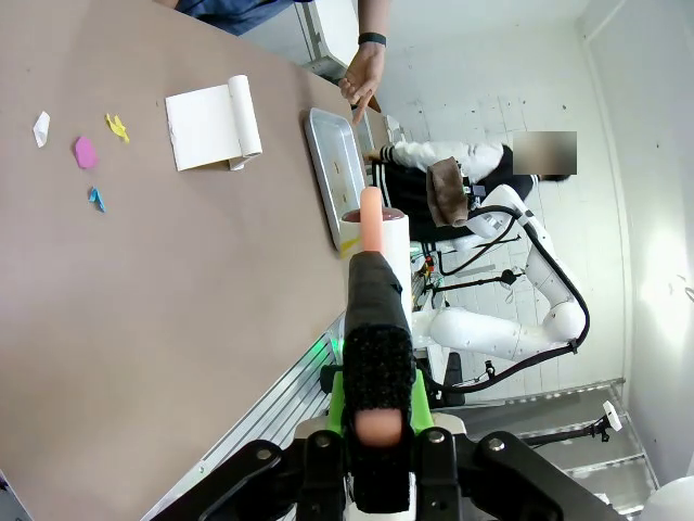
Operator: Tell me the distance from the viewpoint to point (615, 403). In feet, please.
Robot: 11.0 ft
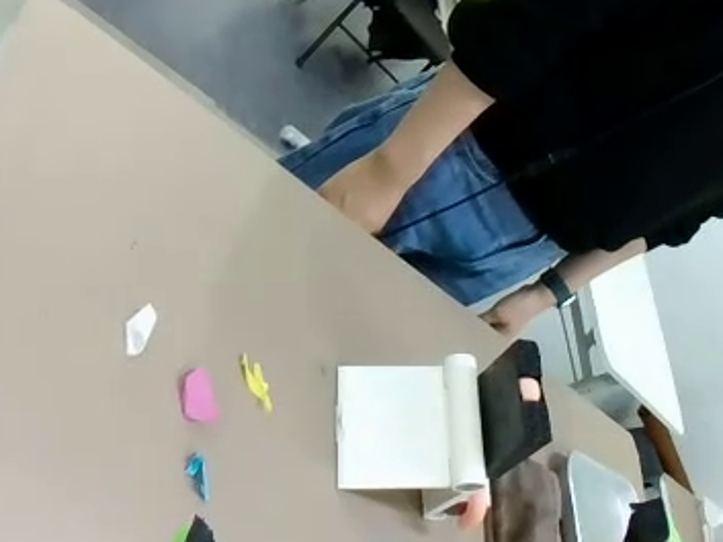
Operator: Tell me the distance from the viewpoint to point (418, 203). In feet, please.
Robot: 3.0 ft
